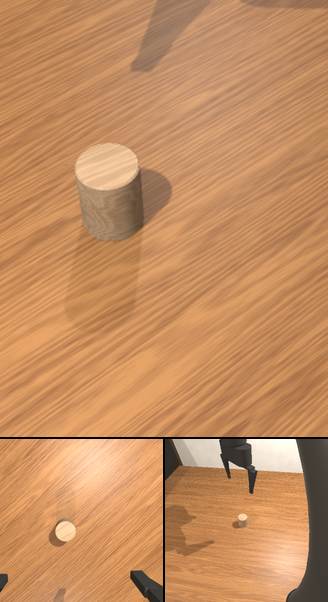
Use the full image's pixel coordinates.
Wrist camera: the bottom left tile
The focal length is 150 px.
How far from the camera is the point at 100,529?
0.334 metres

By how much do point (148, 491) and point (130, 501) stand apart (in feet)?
0.144

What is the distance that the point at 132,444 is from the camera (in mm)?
317

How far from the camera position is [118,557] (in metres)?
0.349

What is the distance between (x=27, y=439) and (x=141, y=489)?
0.828 ft

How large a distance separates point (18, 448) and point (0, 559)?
0.230 metres

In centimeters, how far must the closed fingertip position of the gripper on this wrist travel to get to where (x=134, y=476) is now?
27.2

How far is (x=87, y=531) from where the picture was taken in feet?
1.088

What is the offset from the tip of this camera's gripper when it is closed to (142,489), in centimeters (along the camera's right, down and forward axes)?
(14.0, -11.1, 20.8)

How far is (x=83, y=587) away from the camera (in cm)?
34.9

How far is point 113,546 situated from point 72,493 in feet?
0.486

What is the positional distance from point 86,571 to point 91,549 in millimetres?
52

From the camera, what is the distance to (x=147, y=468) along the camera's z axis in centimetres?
32.8

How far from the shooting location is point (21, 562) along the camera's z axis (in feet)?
1.061

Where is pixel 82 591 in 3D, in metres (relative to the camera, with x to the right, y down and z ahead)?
(0.002, 0.162, 0.350)

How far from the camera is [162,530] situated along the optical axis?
1.157 ft

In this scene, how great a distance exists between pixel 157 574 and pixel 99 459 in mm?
291

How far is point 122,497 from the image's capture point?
0.330 meters

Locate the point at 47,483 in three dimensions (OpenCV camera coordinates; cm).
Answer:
(-6.9, -7.5, 30.7)

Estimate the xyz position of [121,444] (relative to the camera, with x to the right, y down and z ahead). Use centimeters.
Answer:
(8.1, -15.4, 31.4)
